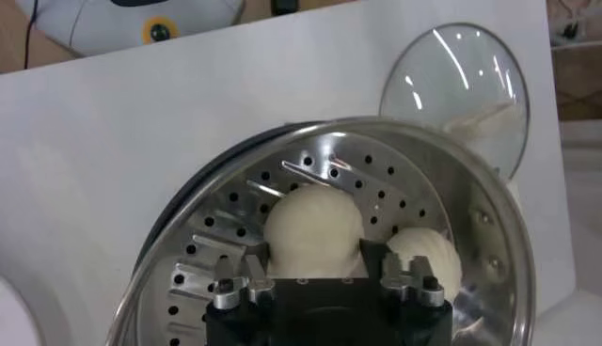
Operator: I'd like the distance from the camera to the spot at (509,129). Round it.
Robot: 0.51 metres
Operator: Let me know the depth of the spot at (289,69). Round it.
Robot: 0.38 metres
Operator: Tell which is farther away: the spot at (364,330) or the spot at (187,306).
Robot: the spot at (187,306)
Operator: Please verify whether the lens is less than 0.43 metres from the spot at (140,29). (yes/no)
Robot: no
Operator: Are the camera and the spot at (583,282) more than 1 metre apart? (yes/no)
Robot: no
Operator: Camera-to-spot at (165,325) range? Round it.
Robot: 0.22 metres
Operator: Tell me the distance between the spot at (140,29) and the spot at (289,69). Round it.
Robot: 0.59 metres
